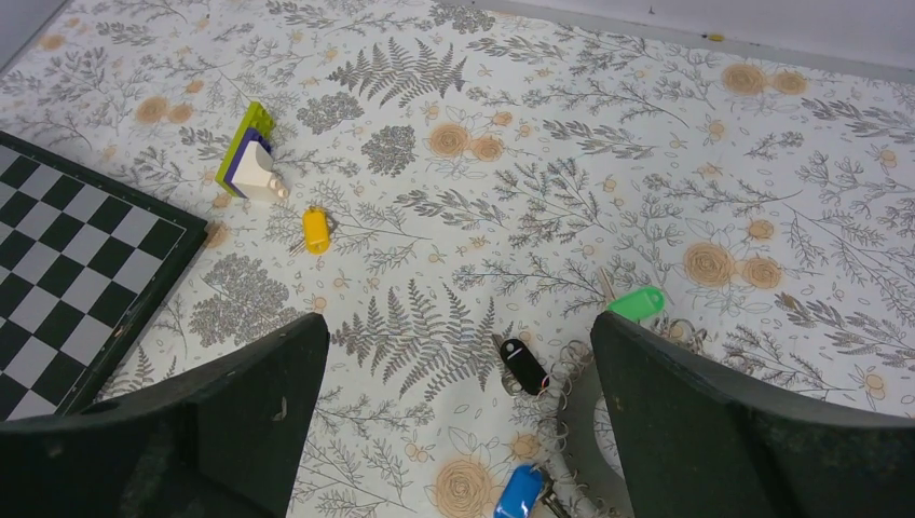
**Which way should the small white block at [258, 183] slide to reach the farther side edge of the photo, left or right?**
Right

**If the small white block at [258, 183] were shoved straight away from the green key at [640, 302], which way would it slide in the camera's view, right or left?**
Left

**If you slide a sheet of paper down over the printed photo from its top edge, which of the small white block at [258, 183] or the blue key at [526, 482] gets hidden first?**
The small white block

